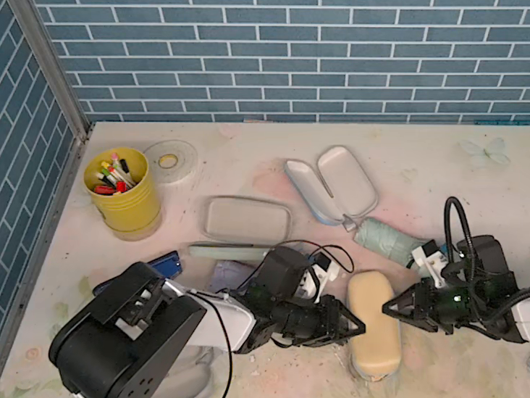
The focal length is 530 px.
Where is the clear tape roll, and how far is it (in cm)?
(170, 162), 116.5 cm
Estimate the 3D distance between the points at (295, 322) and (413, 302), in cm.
19.7
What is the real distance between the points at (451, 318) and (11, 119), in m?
0.861
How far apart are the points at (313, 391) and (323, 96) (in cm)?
63.4
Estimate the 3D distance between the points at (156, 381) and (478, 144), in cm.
91.8
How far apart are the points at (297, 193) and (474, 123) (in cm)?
49.2
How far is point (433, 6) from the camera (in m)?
1.036
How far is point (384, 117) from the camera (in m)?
1.262
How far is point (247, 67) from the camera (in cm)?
114.8
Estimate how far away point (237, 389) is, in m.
0.860
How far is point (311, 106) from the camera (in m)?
1.230
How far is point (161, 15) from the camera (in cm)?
105.5
